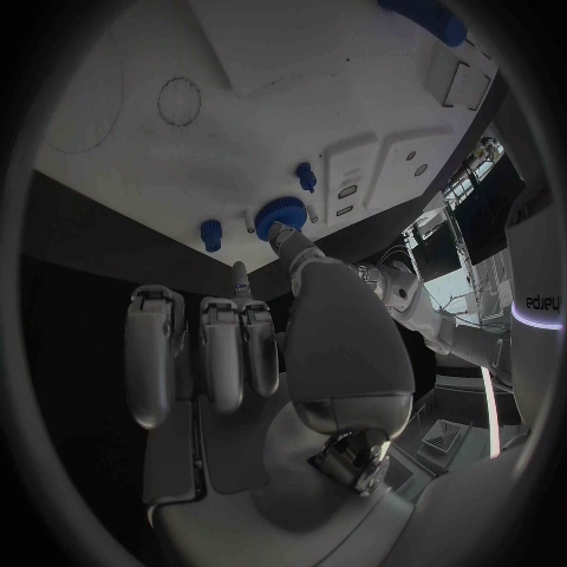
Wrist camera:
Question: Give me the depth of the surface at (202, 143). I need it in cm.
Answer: About 7.7 cm.

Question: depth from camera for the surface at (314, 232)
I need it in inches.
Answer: About 9.7 in.

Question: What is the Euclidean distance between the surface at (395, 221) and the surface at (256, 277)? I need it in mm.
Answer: About 359 mm.

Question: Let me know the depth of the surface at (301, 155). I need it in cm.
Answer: About 11.3 cm.

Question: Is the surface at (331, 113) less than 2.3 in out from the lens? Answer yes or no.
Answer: No.

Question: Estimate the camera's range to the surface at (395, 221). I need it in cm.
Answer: About 32.5 cm.

